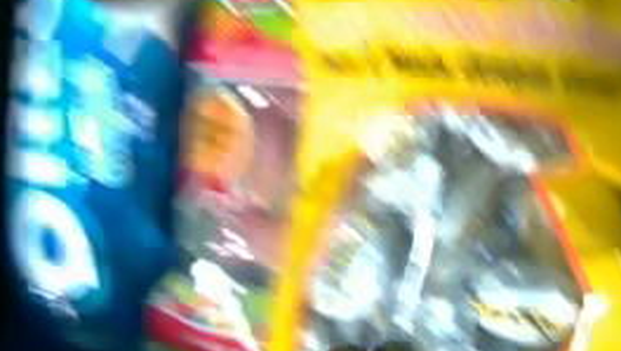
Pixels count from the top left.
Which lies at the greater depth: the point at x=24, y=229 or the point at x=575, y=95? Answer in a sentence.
Comparing how far the point at x=24, y=229 and the point at x=575, y=95 are from the camera, the farther is the point at x=24, y=229.
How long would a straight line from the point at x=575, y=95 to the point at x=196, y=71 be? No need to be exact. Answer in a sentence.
Between the point at x=575, y=95 and the point at x=196, y=71, the distance is 10 cm.
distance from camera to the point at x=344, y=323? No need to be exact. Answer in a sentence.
The camera is separated from the point at x=344, y=323 by 17 cm.
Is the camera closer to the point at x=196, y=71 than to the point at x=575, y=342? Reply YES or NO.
NO
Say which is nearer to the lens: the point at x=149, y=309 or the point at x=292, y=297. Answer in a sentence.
Of the point at x=149, y=309 and the point at x=292, y=297, the one in front from the camera's view is the point at x=292, y=297.
